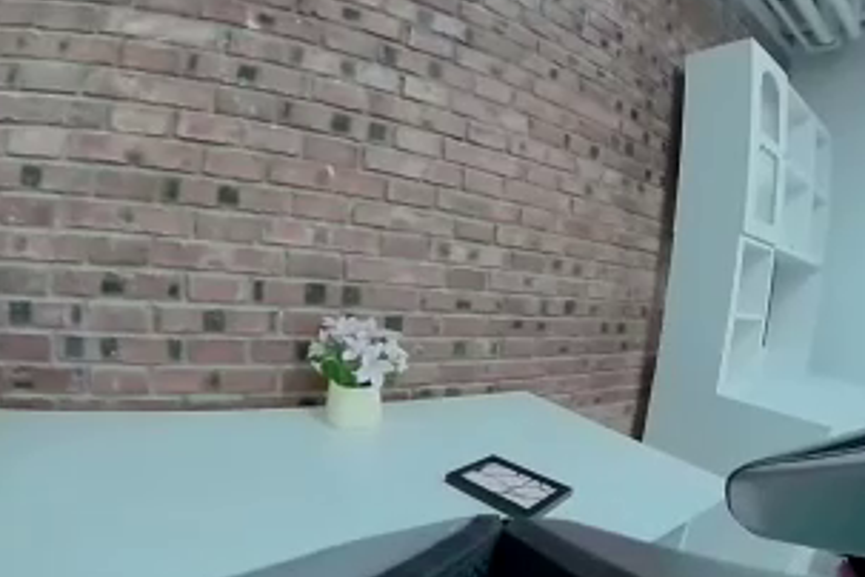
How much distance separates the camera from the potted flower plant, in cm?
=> 71.5
